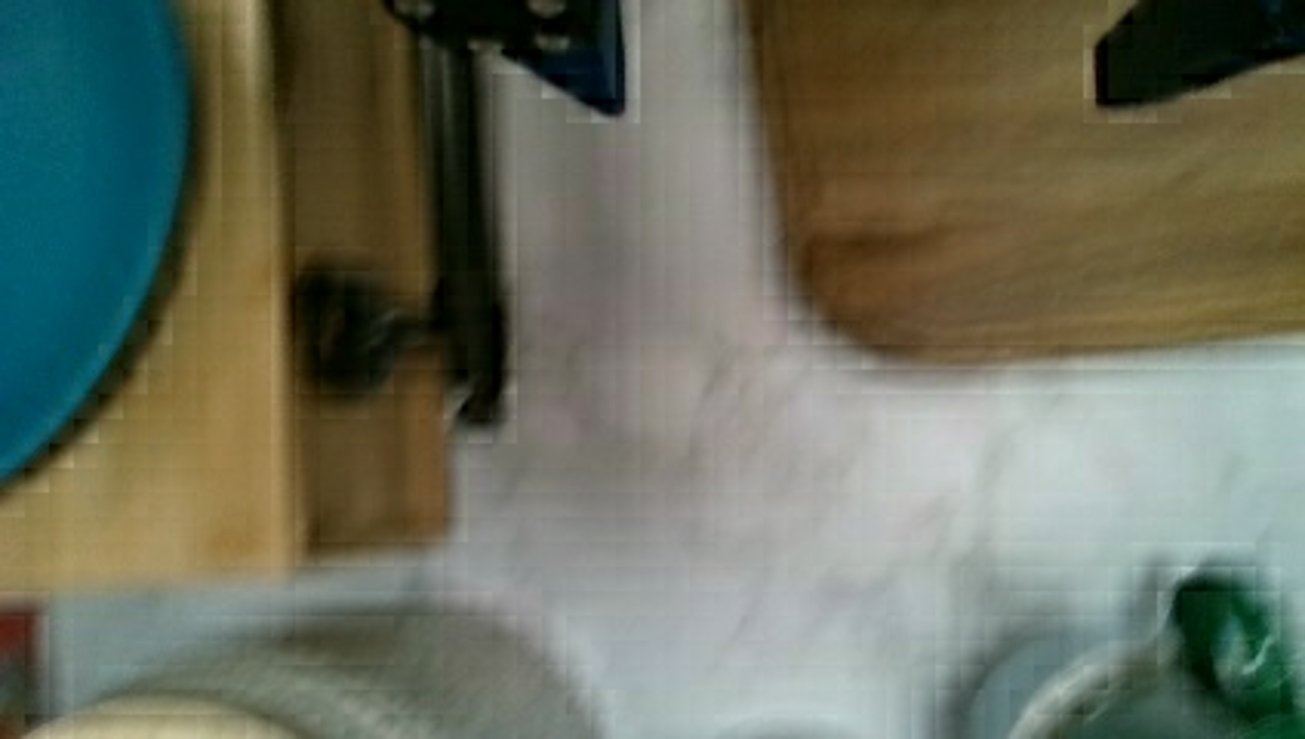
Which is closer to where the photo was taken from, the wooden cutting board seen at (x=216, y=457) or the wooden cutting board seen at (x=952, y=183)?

the wooden cutting board seen at (x=216, y=457)

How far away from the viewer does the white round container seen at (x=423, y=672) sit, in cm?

29.3cm

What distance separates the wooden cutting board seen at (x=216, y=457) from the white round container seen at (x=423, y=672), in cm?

9.0cm

